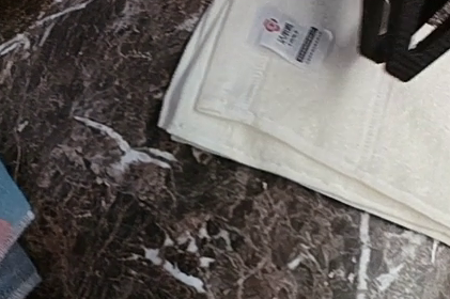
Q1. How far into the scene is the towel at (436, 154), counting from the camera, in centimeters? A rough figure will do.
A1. 19 cm

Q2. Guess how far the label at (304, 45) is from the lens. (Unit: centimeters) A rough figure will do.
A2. 20 cm

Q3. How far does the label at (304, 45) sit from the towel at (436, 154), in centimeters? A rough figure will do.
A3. 10 cm

